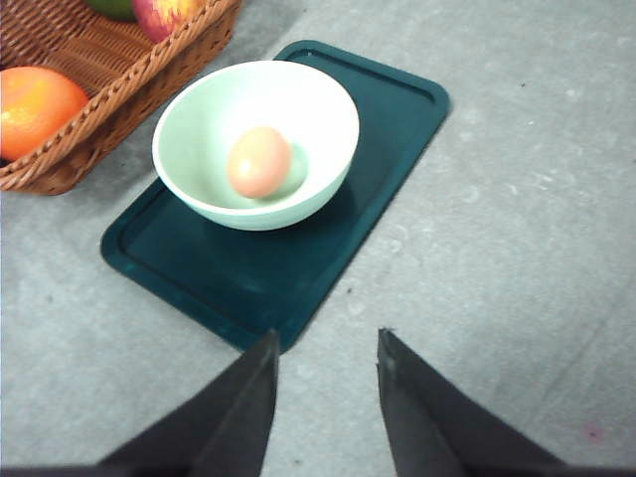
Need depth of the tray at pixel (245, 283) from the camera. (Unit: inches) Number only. 12.0
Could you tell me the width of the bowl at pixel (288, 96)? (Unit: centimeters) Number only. 13.0
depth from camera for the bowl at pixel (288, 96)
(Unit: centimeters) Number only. 33.4
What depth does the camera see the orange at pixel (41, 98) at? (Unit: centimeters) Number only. 31.6
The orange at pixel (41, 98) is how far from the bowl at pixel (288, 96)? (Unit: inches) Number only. 6.8
